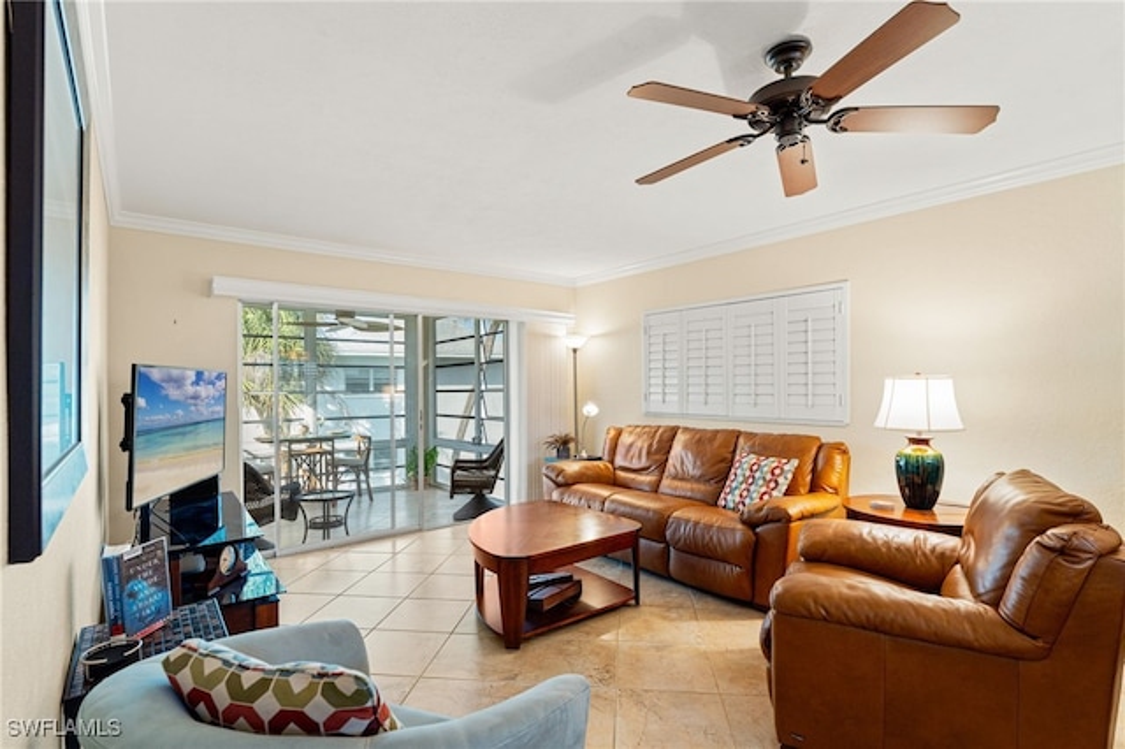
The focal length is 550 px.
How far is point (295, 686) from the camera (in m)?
0.917
